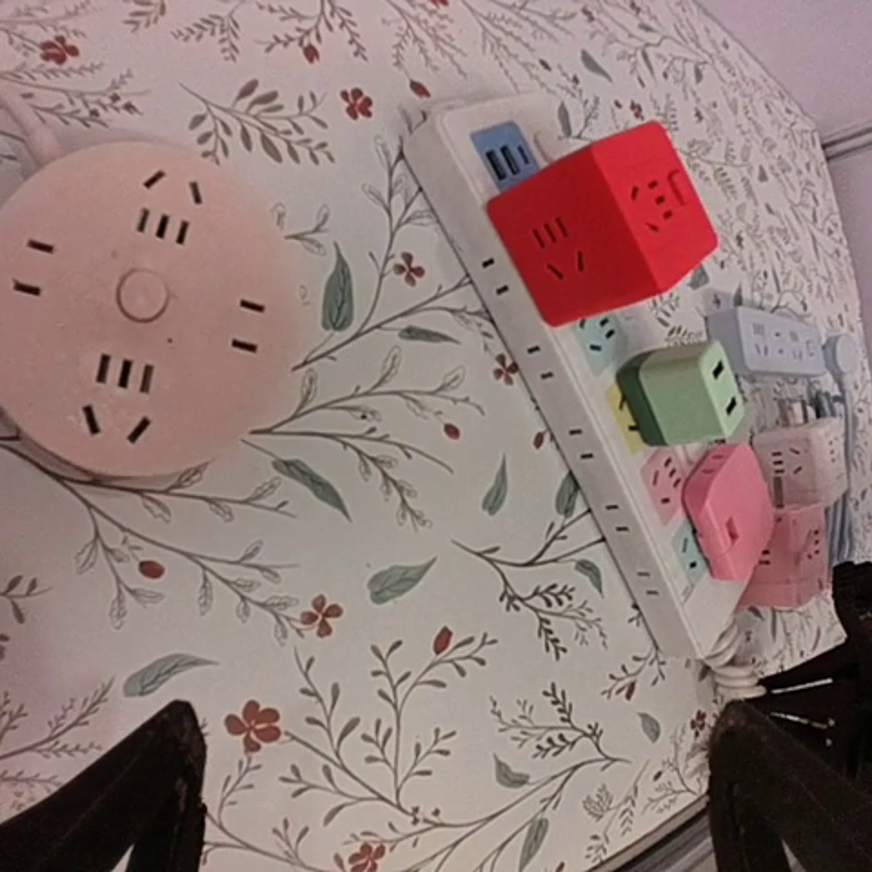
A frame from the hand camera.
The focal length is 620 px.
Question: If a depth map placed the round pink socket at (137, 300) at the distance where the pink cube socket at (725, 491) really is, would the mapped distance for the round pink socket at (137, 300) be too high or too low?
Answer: Too high

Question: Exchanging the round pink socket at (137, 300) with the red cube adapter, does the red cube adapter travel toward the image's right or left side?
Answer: Left

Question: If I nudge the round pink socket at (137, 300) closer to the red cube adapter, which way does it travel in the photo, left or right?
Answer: Right

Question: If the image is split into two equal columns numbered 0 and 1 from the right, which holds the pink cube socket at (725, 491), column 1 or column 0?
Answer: Column 0

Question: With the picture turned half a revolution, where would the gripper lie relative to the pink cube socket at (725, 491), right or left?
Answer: Right

